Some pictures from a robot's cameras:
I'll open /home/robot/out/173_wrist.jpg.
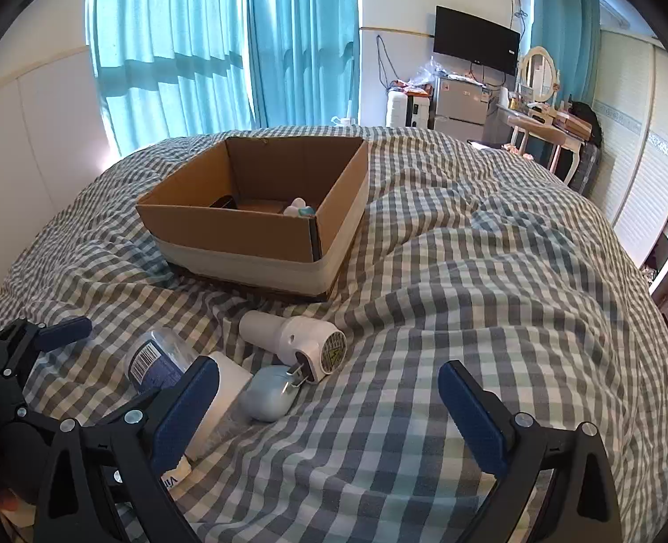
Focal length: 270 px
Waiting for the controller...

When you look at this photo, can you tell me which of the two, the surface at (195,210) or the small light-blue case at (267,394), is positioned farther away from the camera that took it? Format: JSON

{"value": "surface at (195,210)"}

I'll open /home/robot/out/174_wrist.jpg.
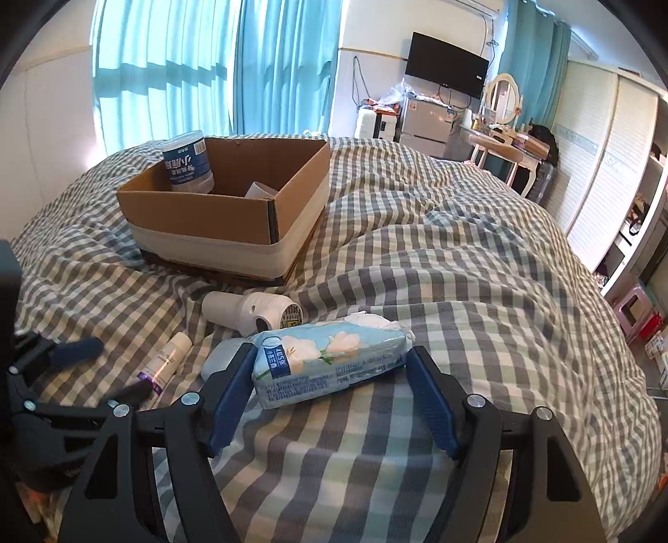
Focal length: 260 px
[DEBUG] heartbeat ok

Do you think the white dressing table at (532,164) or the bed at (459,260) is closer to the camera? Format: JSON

{"value": "bed"}

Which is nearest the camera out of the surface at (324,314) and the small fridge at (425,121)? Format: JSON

{"value": "surface at (324,314)"}

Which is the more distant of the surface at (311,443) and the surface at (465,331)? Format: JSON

{"value": "surface at (465,331)"}

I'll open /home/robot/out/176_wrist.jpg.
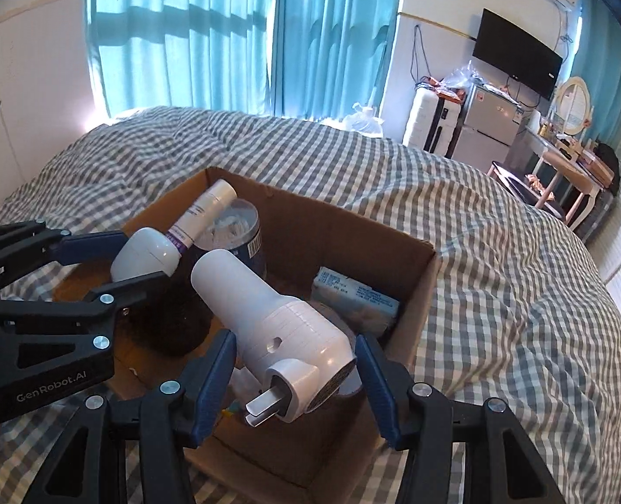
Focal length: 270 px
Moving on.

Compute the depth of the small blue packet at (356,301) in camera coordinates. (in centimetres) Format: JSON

{"value_cm": 21.1}

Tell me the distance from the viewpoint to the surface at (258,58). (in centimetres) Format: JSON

{"value_cm": 159.9}

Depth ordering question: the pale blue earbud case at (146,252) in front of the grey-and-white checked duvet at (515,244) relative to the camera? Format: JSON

{"value": true}

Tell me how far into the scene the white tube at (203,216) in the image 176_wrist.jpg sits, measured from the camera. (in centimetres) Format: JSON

{"value_cm": 19.0}

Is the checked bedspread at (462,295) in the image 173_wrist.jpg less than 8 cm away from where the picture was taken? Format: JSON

{"value": false}

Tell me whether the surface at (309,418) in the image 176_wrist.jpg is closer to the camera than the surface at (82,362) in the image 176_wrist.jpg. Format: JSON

{"value": false}

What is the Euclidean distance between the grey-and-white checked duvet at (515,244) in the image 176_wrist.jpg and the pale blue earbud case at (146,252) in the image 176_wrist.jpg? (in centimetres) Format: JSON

{"value_cm": 49.1}

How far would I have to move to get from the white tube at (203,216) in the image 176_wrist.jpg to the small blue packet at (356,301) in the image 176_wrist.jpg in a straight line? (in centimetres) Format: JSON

{"value_cm": 13.6}

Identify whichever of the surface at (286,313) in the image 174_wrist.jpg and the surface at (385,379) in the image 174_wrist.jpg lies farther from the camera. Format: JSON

{"value": "surface at (286,313) in the image 174_wrist.jpg"}

